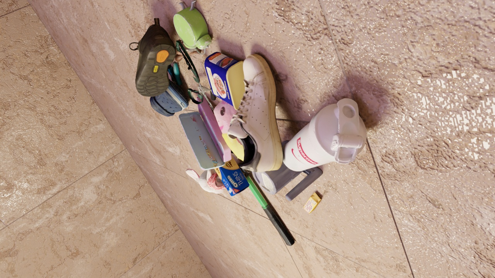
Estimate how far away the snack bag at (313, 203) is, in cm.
88.8
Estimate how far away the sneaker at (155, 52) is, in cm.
97.2
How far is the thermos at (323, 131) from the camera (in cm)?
64.9
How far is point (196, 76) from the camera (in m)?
0.913
